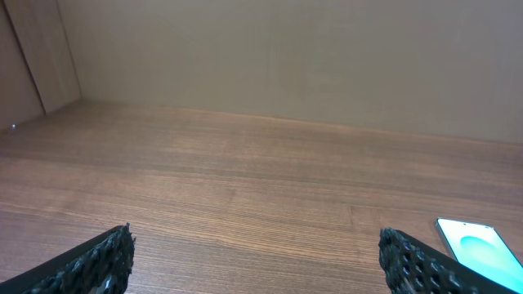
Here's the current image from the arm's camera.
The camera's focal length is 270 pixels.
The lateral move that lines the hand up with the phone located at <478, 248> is 254 mm right.
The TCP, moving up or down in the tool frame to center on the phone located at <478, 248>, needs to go 169 mm down.
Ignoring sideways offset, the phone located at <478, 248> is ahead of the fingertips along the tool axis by 154 mm.
